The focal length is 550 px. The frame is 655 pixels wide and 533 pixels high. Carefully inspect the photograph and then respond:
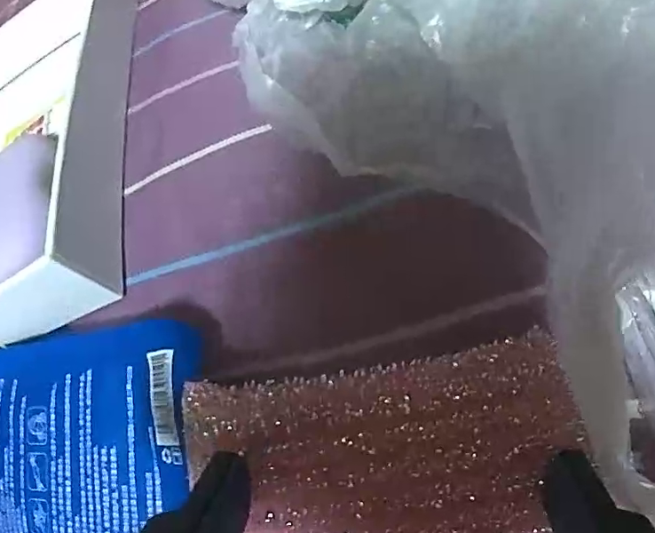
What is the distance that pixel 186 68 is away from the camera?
23.2 centimetres

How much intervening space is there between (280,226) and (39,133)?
0.129 m

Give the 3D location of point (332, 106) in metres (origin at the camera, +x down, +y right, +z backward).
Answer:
(-0.042, 0.001, -0.140)

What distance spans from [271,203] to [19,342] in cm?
12.2

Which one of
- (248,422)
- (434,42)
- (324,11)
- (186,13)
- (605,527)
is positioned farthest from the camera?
(186,13)

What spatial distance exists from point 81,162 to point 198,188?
48 mm

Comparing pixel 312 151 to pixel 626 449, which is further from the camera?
pixel 312 151

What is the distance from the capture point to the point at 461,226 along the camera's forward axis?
15.9 cm

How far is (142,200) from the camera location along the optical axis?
210 mm

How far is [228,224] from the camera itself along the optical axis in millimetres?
189

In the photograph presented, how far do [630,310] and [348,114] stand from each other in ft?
0.301

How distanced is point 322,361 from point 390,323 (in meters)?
0.023

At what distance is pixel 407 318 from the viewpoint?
0.506ft

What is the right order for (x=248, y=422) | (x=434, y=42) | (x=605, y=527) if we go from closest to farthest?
(x=605, y=527) < (x=434, y=42) < (x=248, y=422)

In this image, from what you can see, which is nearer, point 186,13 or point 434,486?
point 434,486

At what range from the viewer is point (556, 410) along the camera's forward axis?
11.5 centimetres

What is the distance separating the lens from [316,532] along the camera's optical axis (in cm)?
12.2

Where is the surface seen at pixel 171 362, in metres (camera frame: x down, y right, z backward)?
(0.027, -0.046, -0.155)

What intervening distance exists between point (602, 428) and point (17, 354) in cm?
20.3

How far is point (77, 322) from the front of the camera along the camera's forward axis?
0.650 ft

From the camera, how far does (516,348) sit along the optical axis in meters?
0.124

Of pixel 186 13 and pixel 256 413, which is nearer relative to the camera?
pixel 256 413

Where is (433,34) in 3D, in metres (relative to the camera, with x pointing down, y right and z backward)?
(-0.051, 0.022, -0.110)
